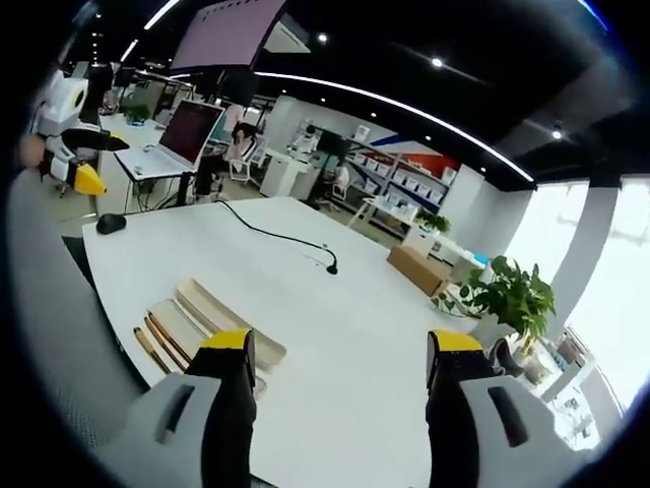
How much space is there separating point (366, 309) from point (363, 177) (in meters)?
5.70

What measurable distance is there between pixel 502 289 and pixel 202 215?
112.2 centimetres

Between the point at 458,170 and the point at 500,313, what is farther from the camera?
the point at 458,170

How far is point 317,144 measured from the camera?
4.58m

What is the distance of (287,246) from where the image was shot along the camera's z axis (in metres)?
0.73

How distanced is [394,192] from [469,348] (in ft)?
19.28

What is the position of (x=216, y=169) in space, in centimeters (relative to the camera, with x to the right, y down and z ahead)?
(-146.2, -85.2, 226.6)

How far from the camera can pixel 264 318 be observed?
0.40 m

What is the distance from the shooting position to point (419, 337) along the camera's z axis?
546 millimetres

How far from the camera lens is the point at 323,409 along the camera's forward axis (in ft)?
0.85

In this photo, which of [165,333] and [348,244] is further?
[348,244]

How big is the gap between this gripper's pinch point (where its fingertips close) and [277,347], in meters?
0.26

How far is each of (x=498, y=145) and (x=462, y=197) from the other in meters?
1.99

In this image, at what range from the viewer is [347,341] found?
435 millimetres

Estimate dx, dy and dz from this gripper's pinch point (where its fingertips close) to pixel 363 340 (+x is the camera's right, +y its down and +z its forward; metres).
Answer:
(0.052, 0.180, 0.329)

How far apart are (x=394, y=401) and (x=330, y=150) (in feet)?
15.41

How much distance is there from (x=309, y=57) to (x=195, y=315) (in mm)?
5037

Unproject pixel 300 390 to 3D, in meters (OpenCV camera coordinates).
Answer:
(-0.057, 0.244, 0.279)

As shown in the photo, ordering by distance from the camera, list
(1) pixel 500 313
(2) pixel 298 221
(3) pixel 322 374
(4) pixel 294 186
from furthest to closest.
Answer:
1. (4) pixel 294 186
2. (2) pixel 298 221
3. (1) pixel 500 313
4. (3) pixel 322 374

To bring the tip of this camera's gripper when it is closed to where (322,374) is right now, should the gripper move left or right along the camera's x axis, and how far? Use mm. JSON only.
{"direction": "left", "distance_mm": 35}

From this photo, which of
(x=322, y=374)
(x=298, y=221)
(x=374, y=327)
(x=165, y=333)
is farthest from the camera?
(x=298, y=221)

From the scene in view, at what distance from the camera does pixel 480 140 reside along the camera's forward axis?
3.34 metres

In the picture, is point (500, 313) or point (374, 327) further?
point (500, 313)

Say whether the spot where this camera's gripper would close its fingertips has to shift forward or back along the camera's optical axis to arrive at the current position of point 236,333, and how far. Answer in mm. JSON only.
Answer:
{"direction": "back", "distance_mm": 32}

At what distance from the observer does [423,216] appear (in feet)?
11.17

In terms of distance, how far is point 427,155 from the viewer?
5.28m

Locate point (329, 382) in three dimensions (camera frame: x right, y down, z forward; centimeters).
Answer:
(-1.1, 25.2, 31.6)
